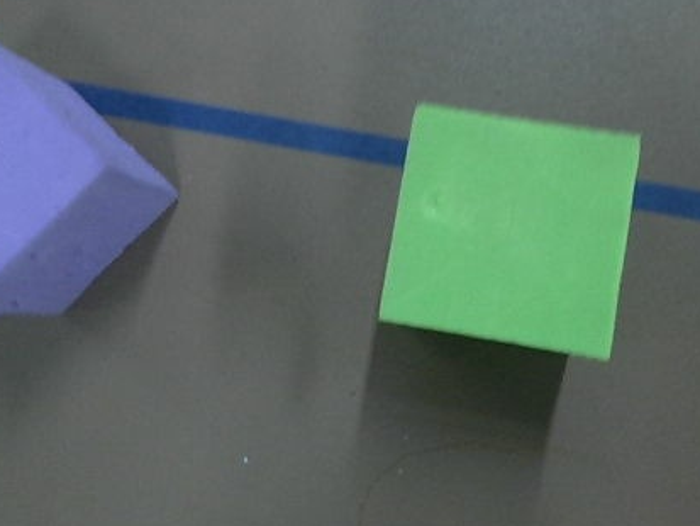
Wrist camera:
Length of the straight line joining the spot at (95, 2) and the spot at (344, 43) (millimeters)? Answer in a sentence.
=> The actual distance between the spot at (95, 2) and the spot at (344, 43) is close to 93 millimeters.
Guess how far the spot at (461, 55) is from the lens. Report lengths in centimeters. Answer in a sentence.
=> Looking through the camera, the spot at (461, 55) is about 26.8 centimeters away.
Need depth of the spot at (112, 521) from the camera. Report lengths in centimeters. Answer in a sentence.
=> The spot at (112, 521) has a depth from the camera of 27.1 centimeters.
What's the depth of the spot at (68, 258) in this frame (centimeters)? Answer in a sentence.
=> The distance from the camera to the spot at (68, 258) is 24.7 centimeters.
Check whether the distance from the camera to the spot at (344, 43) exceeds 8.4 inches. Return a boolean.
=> True
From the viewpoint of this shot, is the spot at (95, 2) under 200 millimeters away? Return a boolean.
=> False
